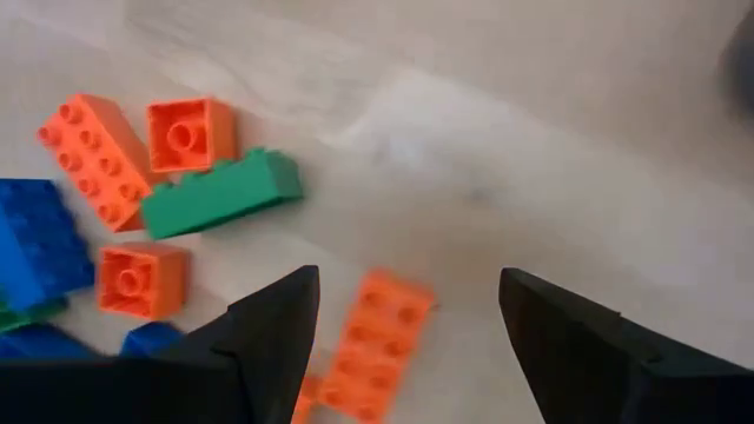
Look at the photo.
Input: When the gripper slides sideways to push the blue block at pixel (45, 264), which side of the gripper leads, left or right, from the camera's view?
Output: Left.
Input: Looking through the back of a transparency of this image, is the orange two-by-four block at pixel (394, 302) on the right or left of the blue block at pixel (45, 264)?
Output: Left.
Input: If we keep only the pixel columns to the left of the orange two-by-four block at pixel (394, 302)'s center, is the small orange block at pixel (143, 272)'s center kept?
Output: Yes.
